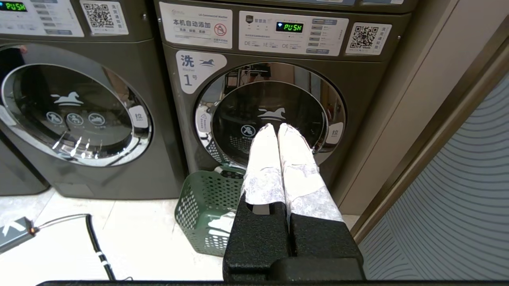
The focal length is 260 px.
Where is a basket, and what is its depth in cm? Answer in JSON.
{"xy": [206, 206], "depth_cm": 127.1}
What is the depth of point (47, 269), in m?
1.082
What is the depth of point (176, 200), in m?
1.354
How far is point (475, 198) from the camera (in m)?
0.401
